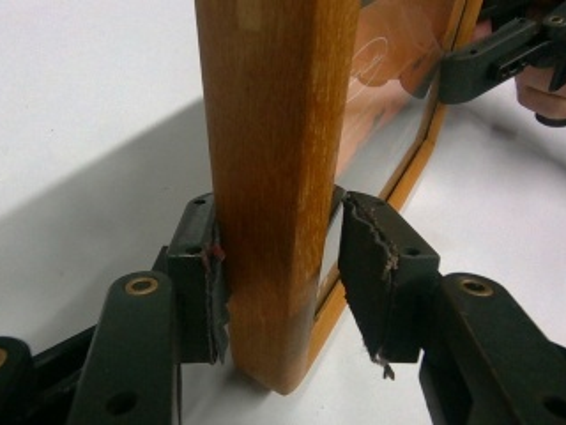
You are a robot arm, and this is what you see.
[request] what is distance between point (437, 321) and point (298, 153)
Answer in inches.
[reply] 1.6
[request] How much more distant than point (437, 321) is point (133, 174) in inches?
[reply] 3.1
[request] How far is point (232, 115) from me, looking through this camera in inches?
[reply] 2.6
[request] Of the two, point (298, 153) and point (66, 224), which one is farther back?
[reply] point (66, 224)
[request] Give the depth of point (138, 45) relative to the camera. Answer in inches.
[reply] 7.7
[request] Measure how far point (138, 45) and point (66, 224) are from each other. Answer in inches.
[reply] 4.5
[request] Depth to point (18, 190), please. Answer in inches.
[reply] 5.0
